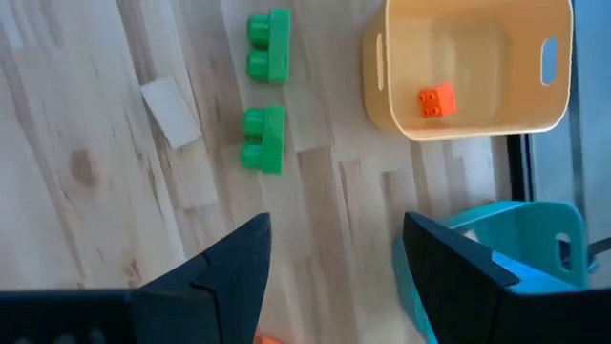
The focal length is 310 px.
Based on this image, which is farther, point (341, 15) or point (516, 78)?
point (516, 78)

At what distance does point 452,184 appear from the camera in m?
0.385

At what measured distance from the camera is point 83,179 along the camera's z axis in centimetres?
27.9

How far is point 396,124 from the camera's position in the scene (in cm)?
27.1

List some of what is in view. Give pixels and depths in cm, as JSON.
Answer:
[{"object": "pale tan block", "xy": [170, 111], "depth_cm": 28.1}]

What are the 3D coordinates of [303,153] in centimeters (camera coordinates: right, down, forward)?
(-0.8, -2.1, 33.2)

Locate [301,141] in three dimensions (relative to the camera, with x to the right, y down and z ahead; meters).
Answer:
(-0.010, -0.033, 0.330)

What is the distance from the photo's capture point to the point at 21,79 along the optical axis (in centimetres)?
26.0

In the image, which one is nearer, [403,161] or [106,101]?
[106,101]

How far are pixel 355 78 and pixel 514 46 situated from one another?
7.74 inches

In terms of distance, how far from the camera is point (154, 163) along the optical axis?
0.964 feet

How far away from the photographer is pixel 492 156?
0.397 m

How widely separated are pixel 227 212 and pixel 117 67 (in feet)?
0.550

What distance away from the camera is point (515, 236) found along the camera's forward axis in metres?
0.409

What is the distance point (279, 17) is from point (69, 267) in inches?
11.79

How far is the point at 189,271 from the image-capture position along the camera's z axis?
0.216ft

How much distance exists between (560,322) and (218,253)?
6.7 centimetres
